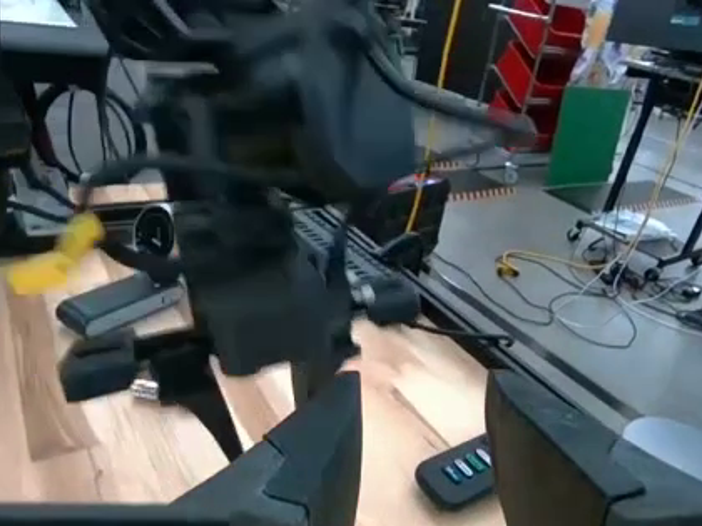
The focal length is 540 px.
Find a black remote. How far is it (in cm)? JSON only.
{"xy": [455, 476], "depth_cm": 35.5}
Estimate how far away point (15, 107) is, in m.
0.474
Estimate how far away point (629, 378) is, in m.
2.151
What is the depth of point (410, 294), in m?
0.302
